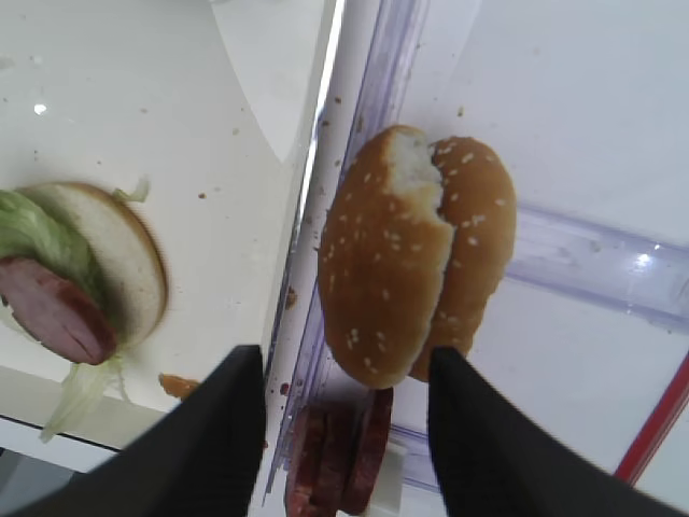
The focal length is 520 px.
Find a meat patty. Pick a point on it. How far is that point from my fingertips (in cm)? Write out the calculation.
Where the fingertips would meet: at (346, 387), depth ~ 11.9 cm
Meat patty: at (371, 442), depth ~ 22.0 cm
Ahead = object depth - fingertip depth = 22.0 - 11.9 = 10.1 cm
Right of the fingertips ~ 1.0 cm
Down from the fingertips ~ 5.0 cm
Distance = sqrt(ahead**2 + right**2 + down**2) = sqrt(10.1**2 + 1.0**2 + 5.0**2) = 11.3 cm
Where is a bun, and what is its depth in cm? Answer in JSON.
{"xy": [385, 241], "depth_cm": 13.9}
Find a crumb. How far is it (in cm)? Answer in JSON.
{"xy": [291, 302], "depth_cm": 25.4}
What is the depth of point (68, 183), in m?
0.235
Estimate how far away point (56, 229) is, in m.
0.223
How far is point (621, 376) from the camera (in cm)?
24.3
